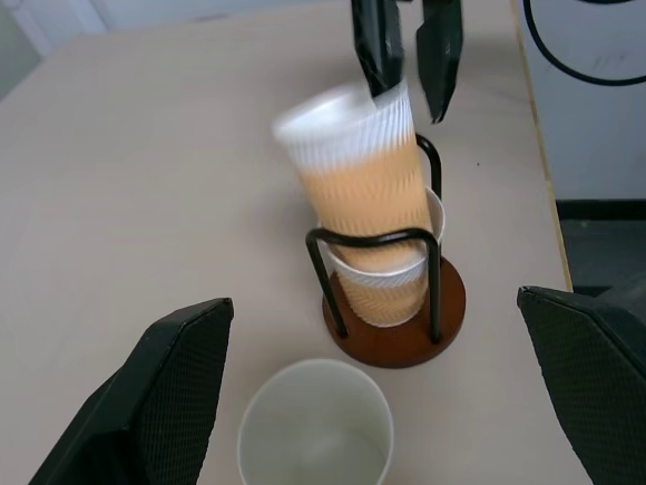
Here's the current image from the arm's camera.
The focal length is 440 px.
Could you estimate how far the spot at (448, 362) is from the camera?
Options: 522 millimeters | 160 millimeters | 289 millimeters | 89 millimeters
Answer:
289 millimeters
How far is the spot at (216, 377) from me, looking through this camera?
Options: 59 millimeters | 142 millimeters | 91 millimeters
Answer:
91 millimeters
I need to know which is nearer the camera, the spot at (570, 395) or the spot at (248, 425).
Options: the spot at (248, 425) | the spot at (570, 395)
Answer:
the spot at (570, 395)
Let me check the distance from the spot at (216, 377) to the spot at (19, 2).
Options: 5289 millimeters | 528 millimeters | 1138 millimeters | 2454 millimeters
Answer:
1138 millimeters
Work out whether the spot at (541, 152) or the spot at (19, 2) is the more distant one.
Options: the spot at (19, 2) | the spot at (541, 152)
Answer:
the spot at (19, 2)
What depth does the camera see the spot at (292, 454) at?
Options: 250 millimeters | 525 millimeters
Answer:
250 millimeters
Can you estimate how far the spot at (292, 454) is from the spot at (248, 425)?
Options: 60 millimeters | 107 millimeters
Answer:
60 millimeters
